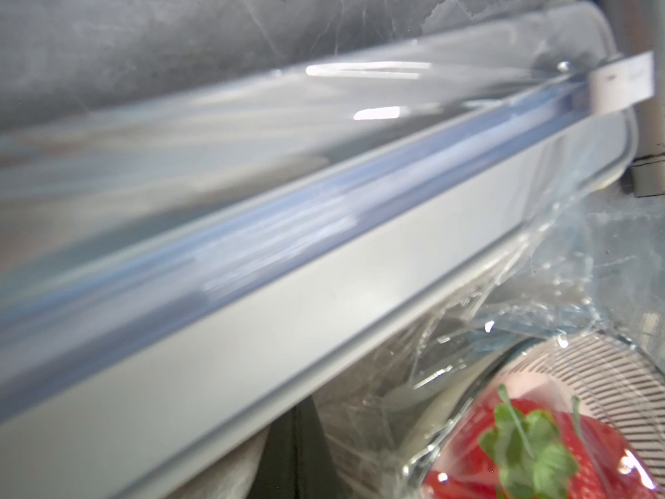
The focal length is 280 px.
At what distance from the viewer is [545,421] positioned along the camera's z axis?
0.119 m

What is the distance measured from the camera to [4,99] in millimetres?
69

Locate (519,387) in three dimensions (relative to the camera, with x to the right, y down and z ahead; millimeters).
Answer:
(71, 50, 120)

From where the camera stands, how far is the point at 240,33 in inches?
3.94

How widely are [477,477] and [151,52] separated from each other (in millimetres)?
178

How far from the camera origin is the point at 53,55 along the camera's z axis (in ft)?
0.244

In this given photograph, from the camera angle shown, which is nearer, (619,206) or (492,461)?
(492,461)

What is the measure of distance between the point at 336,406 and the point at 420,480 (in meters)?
0.035

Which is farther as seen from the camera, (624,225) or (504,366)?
(624,225)

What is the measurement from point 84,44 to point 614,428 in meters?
0.237

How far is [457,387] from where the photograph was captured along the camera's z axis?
4.36 inches

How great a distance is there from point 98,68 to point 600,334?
0.680 feet

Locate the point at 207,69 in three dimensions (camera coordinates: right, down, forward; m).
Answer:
(-0.045, -0.060, 0.094)

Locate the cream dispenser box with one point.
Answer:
(339, 312)

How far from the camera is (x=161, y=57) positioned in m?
0.088

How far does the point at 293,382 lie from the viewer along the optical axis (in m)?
0.097

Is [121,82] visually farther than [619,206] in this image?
No

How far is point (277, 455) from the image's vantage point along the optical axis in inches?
2.55
